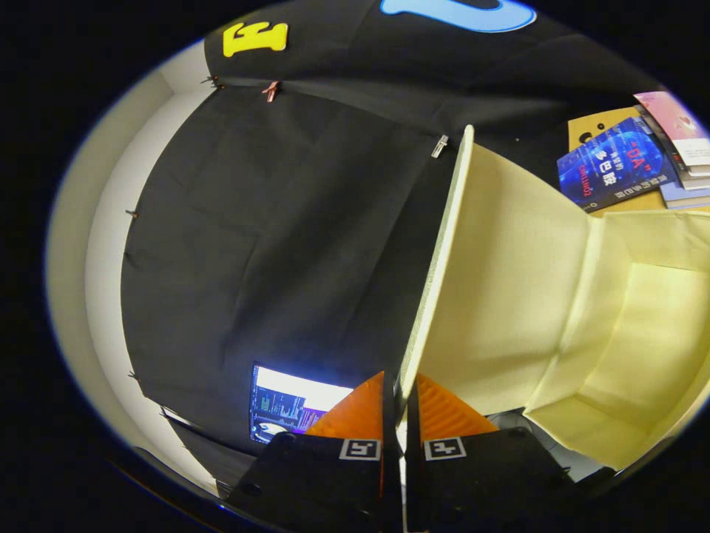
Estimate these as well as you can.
dist the spot at pixel (341,132) to the lit screen near (285,407)? (in inches)

43.7

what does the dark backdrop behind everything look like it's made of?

It looks like fabric, with visible creases and clips holding it up.

distance from camera to the spot at pixel (433,233)? (in inches)

29.0

How far apart, point to point, are the spot at pixel (589,203) and the spot at pixel (344,100)? (in inches)

33.8

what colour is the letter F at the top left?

Yellow

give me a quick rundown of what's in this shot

A fisheye view of a gripper with orange-tipped fingers and square markers next to an open pale yellow box, with a stack of books, a lit screen and a black clipped-up backdrop behind.

